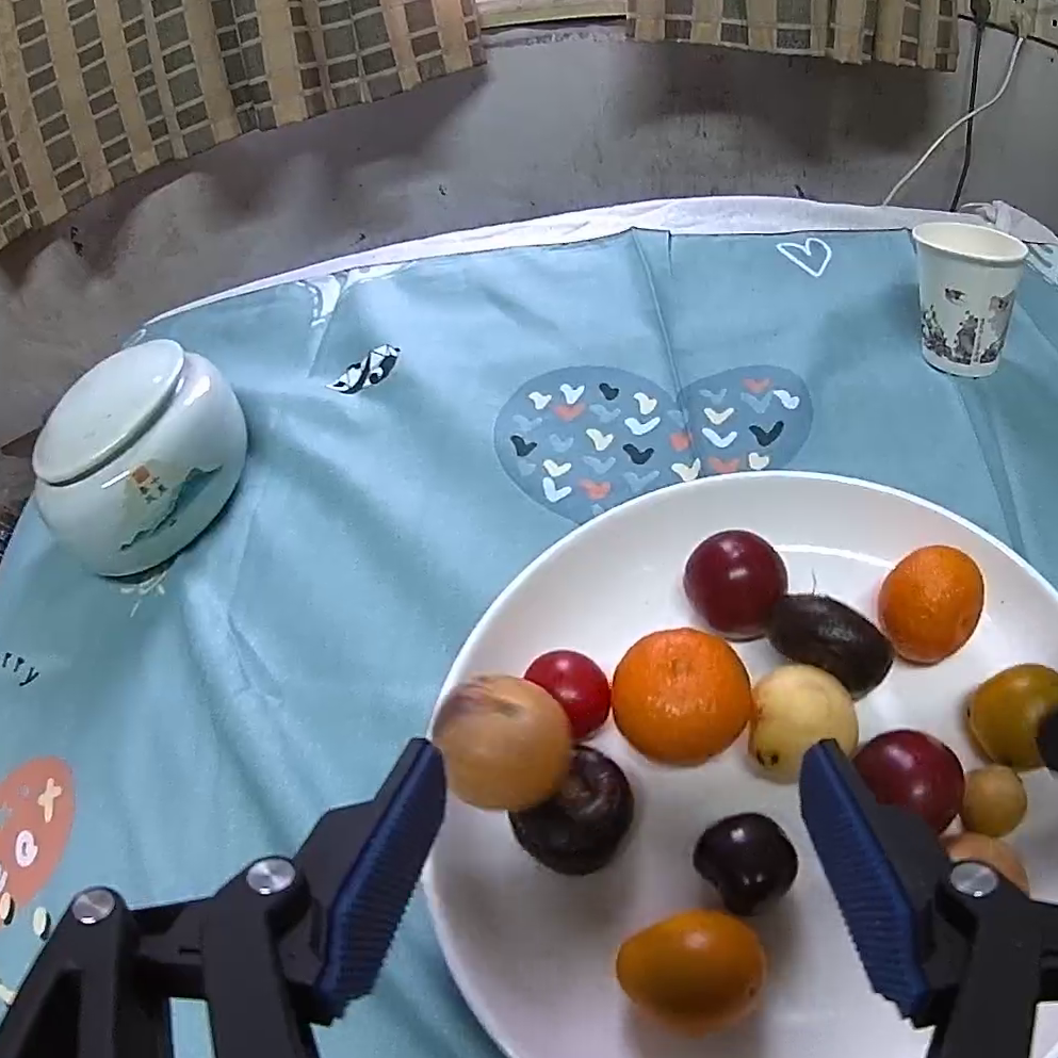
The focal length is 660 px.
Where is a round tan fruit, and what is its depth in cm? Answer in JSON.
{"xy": [504, 745], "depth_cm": 18.1}
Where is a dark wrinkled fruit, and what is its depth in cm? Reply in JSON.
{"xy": [829, 638], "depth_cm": 20.4}
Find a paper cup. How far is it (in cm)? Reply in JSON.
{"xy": [967, 297], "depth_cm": 30.8}
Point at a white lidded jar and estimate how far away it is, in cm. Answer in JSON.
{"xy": [136, 457], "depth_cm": 25.0}
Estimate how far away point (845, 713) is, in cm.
19.6
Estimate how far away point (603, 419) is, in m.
0.34
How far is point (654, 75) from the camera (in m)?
0.72
